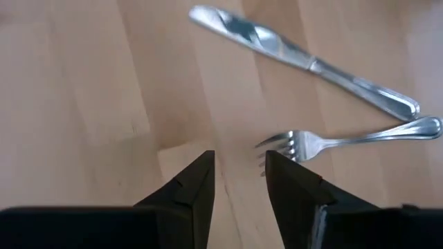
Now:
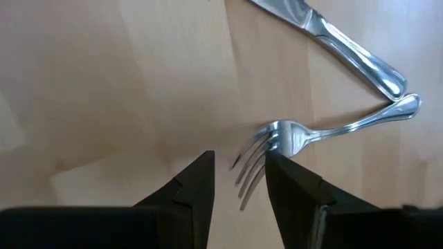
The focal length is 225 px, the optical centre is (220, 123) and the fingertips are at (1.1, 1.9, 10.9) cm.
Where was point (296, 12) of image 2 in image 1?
[302, 60]
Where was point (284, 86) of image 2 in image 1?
[298, 106]
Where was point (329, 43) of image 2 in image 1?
[333, 78]
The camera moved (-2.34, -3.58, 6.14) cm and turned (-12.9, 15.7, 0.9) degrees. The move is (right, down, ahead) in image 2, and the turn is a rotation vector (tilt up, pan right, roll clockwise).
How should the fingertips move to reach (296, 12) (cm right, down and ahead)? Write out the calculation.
Same point in image 1: (302, 60)
Lens distortion: small
Without the rotation = (302, 60) rotated by (12.9, -15.7, -0.9) degrees = (240, 5)
Disparity in x = 240 - 296 = -56 px
Pixels from centre = 240 - 220 = 20 px
Depth = (focal length * move right - pixels from centre * move ahead) / disparity = (225 * (-2.34) - 20 * 6.14) / (-56) = (-526.5 - 122.8) / (-56) = -649.3 / (-56) = 11.6 cm
Right of the camera = (x - centre x) * depth / focal length = (296 - 220) * 11.6 / 225 = 3.9 cm
Down from the camera = (y - centre y) * depth / focal length = (12 - 123) * 11.6 / 225 = -5.7 cm
From the fingertips = (right, down, depth) - fingertips = (3.9, -5.7, 11.6) - (1.1, 1.9, 10.9) = (2.8, -7.6, 0.7) cm
If I closed now, would that point be between the fingertips? no
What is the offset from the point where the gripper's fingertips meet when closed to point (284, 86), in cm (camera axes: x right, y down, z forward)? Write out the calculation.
Same point in image 1: (298, 106)
Lens distortion: small
Without the rotation = (298, 106) rotated by (12.9, -15.7, -0.9) degrees = (234, 55)
Disparity in x = 234 - 284 = -50 px
Pixels from centre = 234 - 220 = 14 px
Depth = (focal length * move right - pixels from centre * move ahead) / disparity = (225 * (-2.34) - 14 * 6.14) / (-50) = (-526.5 - 85.96) / (-50) = -612.46 / (-50) = 12.2 cm
Right of the camera = (x - centre x) * depth / focal length = (284 - 220) * 12.2 / 225 = 3.5 cm
Down from the camera = (y - centre y) * depth / focal length = (86 - 123) * 12.2 / 225 = -2.0 cm
From the fingertips = (right, down, depth) - fingertips = (3.5, -2.0, 12.2) - (1.1, 1.9, 10.9) = (2.4, -3.9, 1.3) cm
If I closed now, would that point be between the fingertips? no
